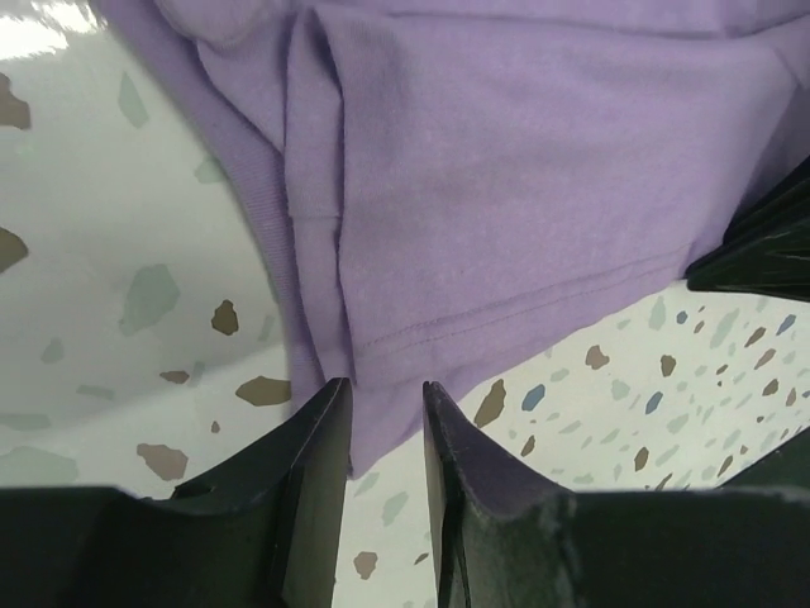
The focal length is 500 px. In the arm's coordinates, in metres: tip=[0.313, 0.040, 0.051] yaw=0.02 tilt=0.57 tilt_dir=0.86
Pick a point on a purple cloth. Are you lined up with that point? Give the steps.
Purple cloth: at (504, 170)
Going straight down, the gripper lands at: (355, 345)
Error right in the image ≈ 0.055 m
Error up in the image ≈ 0.058 m
Image right, in the arm's axes = (cos(yaw), sin(yaw)) = (cos(0.02), sin(0.02)) = (1.000, 0.020)
Image up, in the arm's axes = (-sin(yaw), cos(yaw)) = (-0.020, 1.000)
Move = error right · image right + error up · image up = 0.055 · (1.000, 0.020) + 0.058 · (-0.020, 1.000) = (0.054, 0.059) m
Target = tip + move = (0.313, 0.040) + (0.054, 0.059) = (0.367, 0.099) m
Distance to move = √(0.054² + 0.059²) = 0.080 m
Lined up (within 0.02 m)? 0.080 ≥ 0.02, so no
